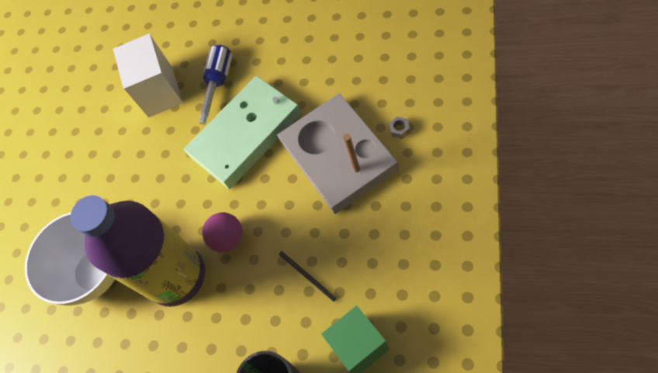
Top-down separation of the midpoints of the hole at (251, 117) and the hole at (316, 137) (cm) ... 7.7
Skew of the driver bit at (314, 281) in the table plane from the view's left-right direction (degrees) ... 42
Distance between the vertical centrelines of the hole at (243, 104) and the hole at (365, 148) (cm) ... 14.7
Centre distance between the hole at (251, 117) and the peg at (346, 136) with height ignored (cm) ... 13.3
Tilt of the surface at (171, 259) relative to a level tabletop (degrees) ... 90
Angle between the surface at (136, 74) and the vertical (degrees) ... 90
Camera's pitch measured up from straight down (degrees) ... 27
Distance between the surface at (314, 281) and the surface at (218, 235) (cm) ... 10.2
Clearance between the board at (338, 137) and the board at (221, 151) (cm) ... 0.6
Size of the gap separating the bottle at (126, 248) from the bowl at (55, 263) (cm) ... 1.0
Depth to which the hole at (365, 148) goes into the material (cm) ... 0.5
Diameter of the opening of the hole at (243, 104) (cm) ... 1.0
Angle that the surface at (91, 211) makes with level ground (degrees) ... 0
